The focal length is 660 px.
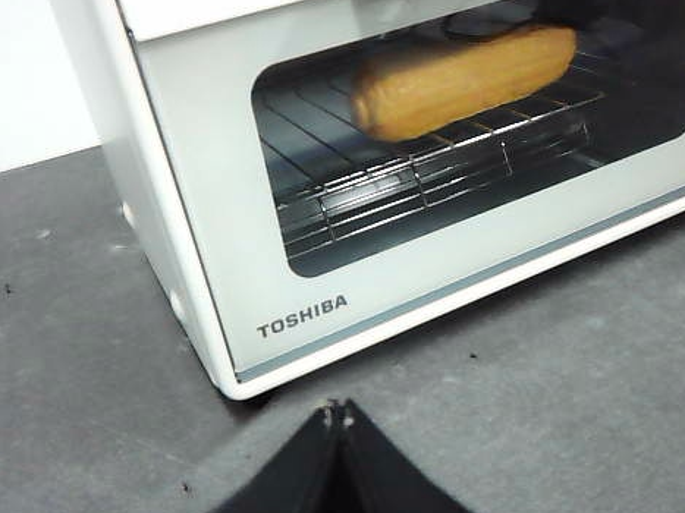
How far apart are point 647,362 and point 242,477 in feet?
0.613

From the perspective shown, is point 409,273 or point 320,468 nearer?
point 320,468

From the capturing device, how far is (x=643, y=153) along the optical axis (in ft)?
1.087

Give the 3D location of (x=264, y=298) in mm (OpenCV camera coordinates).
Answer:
(-31, 17, 267)

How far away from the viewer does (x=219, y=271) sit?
25.2 cm

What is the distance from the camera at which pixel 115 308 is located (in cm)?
41.5

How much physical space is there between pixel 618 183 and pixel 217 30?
0.214 m

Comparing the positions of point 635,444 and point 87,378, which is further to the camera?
point 87,378

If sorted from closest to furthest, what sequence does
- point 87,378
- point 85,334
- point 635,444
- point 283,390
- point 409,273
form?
point 635,444 → point 409,273 → point 283,390 → point 87,378 → point 85,334

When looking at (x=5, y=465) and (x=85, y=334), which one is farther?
(x=85, y=334)

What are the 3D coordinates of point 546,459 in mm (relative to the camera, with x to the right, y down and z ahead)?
(81, 81, 262)

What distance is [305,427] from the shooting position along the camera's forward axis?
0.115 meters

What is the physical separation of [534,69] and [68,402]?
27.5cm

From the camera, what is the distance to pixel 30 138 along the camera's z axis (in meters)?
0.685

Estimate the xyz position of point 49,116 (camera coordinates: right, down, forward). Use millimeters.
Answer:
(-297, -142, 684)

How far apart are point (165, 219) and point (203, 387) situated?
4.93 inches

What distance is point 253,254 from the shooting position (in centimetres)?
25.6

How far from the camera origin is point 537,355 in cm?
31.6

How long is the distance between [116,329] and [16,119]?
0.382m

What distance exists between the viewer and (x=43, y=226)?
1.787 ft

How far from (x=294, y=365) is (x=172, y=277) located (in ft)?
0.216

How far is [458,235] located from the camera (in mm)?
300

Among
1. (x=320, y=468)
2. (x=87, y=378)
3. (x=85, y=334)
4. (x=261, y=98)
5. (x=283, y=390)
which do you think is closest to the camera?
(x=320, y=468)
